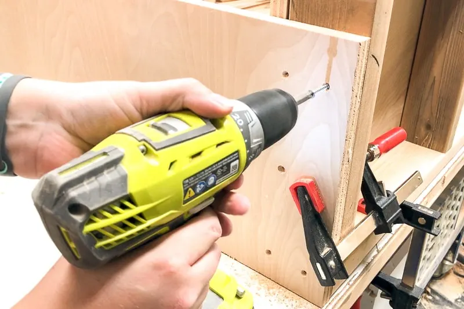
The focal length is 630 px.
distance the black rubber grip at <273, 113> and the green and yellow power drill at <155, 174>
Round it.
0.13 m

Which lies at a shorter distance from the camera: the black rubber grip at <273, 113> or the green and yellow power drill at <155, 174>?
the green and yellow power drill

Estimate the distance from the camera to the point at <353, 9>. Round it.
0.54 m

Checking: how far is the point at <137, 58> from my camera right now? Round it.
0.67 m

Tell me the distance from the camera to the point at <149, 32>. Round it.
0.64 m

